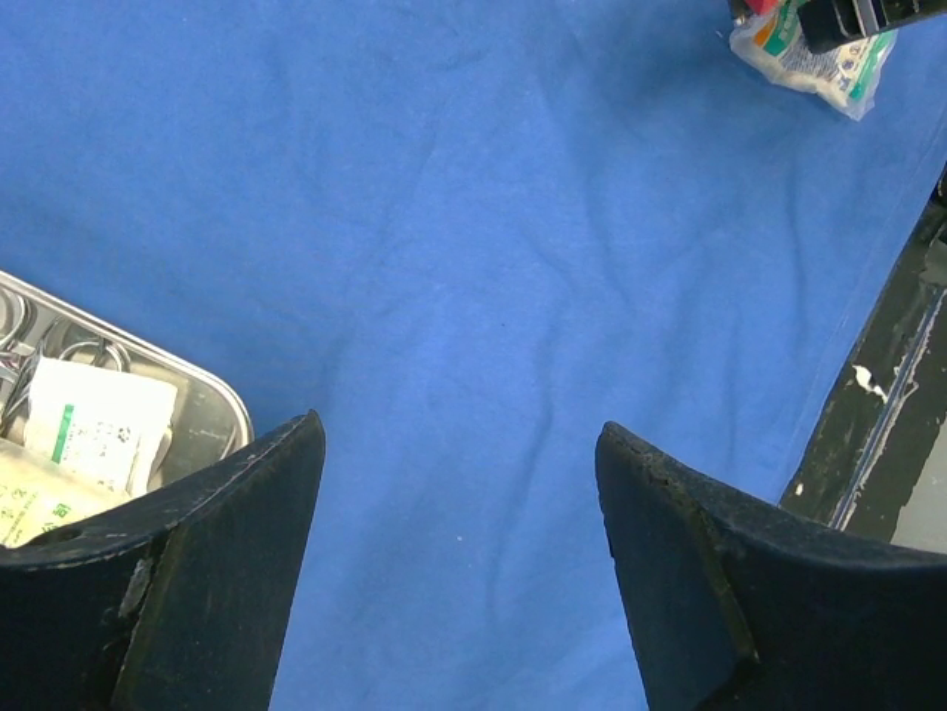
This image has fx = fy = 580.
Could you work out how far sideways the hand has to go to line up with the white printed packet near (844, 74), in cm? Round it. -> right by 22 cm
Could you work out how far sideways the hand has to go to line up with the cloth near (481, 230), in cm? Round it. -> right by 1 cm
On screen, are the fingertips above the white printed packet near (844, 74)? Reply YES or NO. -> NO
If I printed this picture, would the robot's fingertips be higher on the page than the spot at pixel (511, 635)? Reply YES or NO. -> YES
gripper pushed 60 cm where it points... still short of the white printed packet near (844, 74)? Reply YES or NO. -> NO
